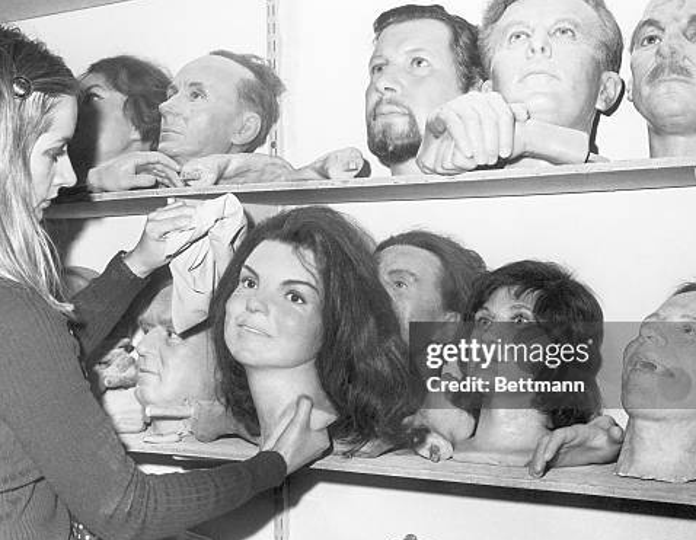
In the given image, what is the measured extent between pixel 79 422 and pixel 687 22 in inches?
38.1

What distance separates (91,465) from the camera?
1.12 meters

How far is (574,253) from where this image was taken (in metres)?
1.69

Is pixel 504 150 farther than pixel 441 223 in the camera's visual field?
No

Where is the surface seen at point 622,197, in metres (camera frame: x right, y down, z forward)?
(0.44, -0.12, 1.66)

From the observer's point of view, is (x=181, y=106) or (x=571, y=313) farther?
(x=181, y=106)

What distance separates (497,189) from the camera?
5.58 ft

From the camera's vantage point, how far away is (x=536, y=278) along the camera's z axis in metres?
1.60

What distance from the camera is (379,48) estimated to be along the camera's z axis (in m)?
1.71

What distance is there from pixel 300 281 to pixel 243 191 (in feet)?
0.62

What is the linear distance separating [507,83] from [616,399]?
1.67 feet

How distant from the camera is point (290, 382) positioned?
1.67 metres

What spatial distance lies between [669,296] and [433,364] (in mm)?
377

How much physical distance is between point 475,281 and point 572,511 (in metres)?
0.41

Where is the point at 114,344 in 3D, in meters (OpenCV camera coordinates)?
(-0.45, 0.14, 2.00)

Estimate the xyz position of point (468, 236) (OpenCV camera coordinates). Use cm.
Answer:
(20, -6, 178)

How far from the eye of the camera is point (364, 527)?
189 cm

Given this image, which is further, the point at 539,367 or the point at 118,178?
the point at 118,178

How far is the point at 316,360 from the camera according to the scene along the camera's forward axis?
1679 mm

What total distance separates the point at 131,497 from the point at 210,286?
25.4 inches

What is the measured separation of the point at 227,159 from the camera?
5.89 feet
